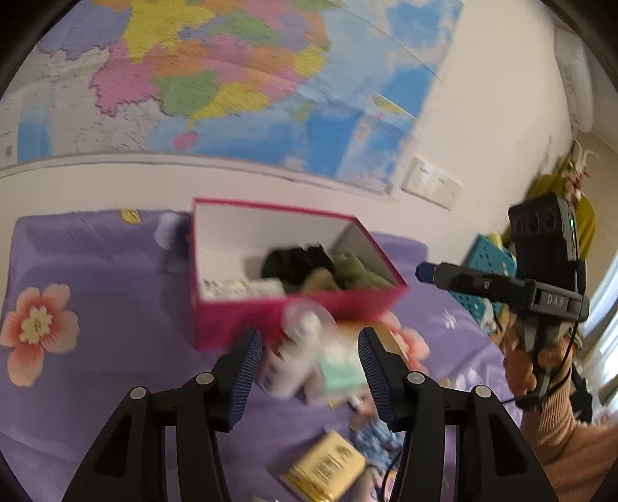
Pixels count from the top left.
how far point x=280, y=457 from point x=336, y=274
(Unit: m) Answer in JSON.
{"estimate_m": 0.269}
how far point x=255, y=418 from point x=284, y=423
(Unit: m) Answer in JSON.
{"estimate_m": 0.030}
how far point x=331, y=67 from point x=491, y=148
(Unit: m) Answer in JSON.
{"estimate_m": 0.595}
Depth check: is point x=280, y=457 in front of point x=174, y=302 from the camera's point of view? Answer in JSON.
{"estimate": true}
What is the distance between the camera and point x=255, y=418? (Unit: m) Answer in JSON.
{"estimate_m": 0.203}
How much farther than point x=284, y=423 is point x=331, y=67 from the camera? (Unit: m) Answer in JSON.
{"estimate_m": 0.066}
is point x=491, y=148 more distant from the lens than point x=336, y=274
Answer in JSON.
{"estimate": true}
